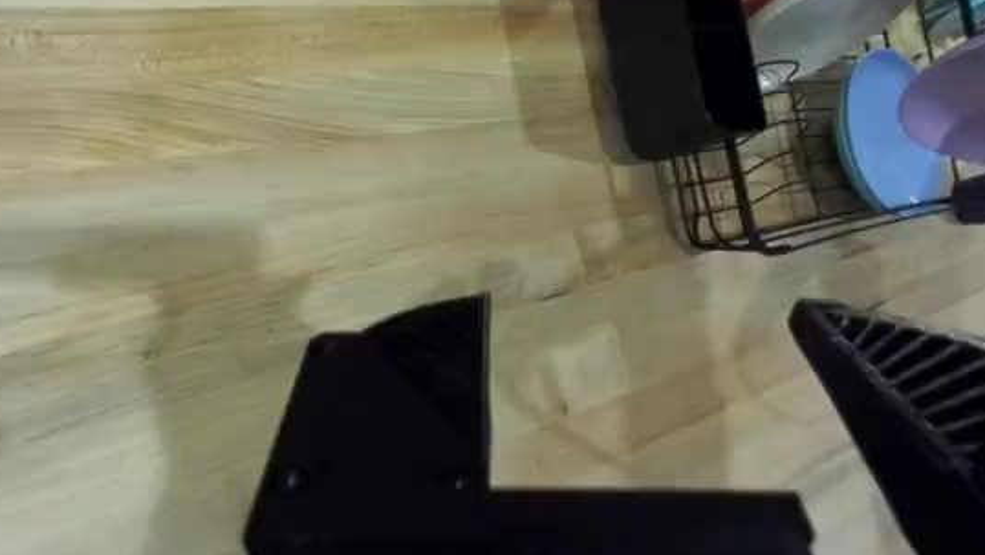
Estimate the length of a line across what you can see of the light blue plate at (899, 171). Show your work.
Physical size ≈ 16.4 cm
Edge pixels: (861, 59), (909, 205)
Size in the image = √((909 - 861)² + (205 - 59)²) = 154 px
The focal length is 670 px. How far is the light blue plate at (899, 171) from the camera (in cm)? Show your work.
Depth = focal length · physical size / size in the image = 670 · 16.4 / 154 = 71.4 cm
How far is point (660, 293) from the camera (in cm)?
56.4
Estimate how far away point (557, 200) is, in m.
0.524
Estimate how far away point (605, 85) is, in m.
0.562
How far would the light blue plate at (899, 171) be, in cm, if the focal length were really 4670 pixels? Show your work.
Depth = focal length · physical size / size in the image = 4670 · 16.4 / 154 = 497.3 cm
